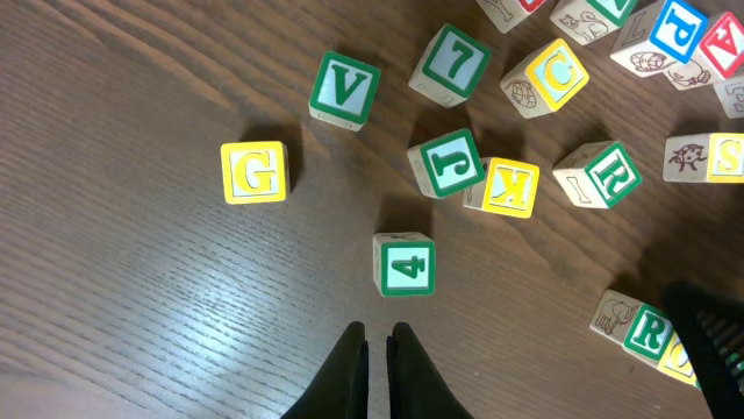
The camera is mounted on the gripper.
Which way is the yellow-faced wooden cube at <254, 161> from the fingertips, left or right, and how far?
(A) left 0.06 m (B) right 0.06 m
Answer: A
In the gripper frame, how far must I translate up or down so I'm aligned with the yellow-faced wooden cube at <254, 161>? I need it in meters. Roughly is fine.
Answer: Up 0.01 m
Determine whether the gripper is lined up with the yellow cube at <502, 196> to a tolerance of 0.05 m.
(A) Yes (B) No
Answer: B
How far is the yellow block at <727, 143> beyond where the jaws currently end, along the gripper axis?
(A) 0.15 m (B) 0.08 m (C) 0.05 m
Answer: A
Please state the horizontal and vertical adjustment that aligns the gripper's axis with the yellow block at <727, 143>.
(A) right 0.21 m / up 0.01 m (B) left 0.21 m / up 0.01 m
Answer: A
